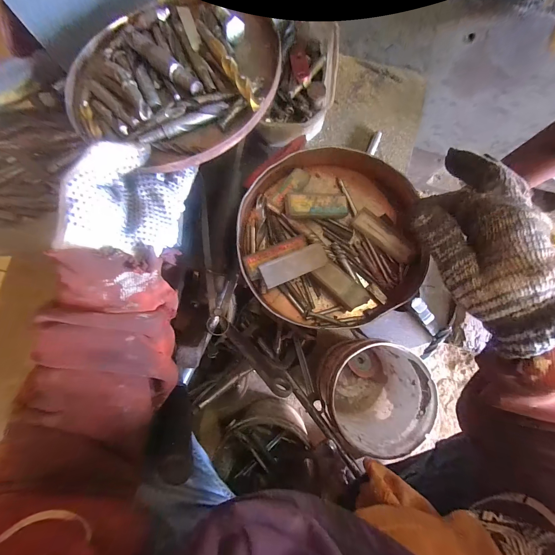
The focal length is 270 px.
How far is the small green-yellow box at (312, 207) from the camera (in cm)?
31.2
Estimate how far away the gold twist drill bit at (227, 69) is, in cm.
23.6
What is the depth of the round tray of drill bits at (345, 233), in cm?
30.8
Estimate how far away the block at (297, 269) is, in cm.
28.9
